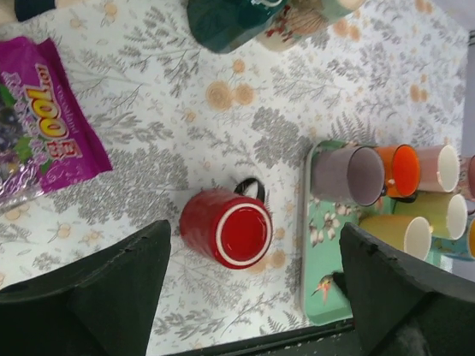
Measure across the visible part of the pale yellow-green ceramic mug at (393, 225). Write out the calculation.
True size ≈ 10.5 cm
Opposite edges: (372, 216), (430, 242)
Apparent size = sqrt((430 - 372)^2 + (242 - 216)^2) = 64 px
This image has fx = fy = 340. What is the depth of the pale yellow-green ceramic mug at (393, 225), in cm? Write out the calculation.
Distance = focal length * true size / apparent size = 340 * 10.5 / 64 = 55.8 cm
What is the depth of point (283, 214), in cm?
51.6
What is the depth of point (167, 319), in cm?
41.0
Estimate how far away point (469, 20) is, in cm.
86.2
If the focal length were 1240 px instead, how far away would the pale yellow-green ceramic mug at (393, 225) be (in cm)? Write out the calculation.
Distance = focal length * true size / apparent size = 1240 * 10.5 / 64 = 203.4 cm
